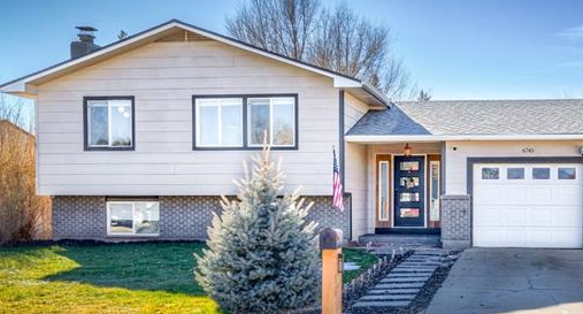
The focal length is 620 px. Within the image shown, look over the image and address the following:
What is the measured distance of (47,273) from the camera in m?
13.2

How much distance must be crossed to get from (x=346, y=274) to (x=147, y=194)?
807cm

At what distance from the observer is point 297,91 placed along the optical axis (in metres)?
16.8

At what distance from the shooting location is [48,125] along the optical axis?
61.9ft

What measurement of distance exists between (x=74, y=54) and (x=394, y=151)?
1020cm

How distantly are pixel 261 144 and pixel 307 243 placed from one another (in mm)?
8495

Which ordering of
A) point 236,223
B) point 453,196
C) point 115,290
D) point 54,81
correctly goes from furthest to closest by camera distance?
point 54,81 → point 453,196 → point 115,290 → point 236,223

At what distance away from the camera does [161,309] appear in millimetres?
8922

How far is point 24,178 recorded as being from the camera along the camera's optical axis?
20081 mm

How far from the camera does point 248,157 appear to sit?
17.0 metres

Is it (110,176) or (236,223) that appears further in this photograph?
(110,176)

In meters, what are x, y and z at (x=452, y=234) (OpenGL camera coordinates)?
(4.26, -2.04, -15.83)

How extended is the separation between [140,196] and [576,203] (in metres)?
12.0

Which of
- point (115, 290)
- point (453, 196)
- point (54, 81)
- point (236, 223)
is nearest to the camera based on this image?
point (236, 223)

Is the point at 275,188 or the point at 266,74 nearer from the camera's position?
the point at 275,188

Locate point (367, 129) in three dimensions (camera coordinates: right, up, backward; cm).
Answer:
(213, 77, -1706)

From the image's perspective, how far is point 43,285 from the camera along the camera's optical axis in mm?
11508

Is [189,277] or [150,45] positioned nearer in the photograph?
[189,277]

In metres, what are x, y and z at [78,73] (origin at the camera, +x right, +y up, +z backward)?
(-5.76, 2.28, -18.79)

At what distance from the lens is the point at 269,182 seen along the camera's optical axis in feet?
28.5

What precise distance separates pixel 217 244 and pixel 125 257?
23.7 ft

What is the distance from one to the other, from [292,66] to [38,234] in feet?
31.9

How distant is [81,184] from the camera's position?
18.6 metres
